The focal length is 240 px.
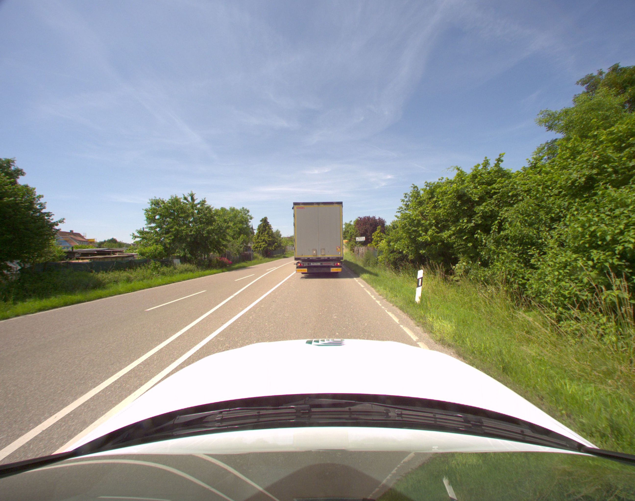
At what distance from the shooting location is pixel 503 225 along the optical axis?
6784 millimetres

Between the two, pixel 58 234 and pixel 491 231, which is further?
pixel 58 234

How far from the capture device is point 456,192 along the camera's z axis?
7.57 metres

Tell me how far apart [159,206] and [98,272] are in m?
9.55

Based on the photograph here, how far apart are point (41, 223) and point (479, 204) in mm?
17058

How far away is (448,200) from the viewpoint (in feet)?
24.5

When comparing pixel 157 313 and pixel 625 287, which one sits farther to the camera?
pixel 157 313

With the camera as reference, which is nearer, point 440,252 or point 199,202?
point 440,252

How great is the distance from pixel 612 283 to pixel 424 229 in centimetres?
540

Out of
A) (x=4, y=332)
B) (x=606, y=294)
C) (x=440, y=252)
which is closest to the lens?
(x=606, y=294)

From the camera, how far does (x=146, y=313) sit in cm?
604

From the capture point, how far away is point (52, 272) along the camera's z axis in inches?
408

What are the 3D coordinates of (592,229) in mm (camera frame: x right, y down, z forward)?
(4062, -285, 3568)

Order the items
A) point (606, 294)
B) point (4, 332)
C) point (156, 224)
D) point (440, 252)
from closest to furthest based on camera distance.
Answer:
point (606, 294) < point (4, 332) < point (440, 252) < point (156, 224)

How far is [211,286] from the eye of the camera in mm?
10742

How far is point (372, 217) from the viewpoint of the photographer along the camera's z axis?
147ft

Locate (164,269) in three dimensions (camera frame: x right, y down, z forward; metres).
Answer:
(-10.39, 1.33, 15.63)

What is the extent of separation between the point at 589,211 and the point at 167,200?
23349mm

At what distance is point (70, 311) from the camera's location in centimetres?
683

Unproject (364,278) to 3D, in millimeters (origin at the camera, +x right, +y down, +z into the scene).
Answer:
(2039, 1370, 11362)

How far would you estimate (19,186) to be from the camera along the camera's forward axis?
9003 mm

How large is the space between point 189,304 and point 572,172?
32.7ft

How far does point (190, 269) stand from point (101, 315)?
40.5ft
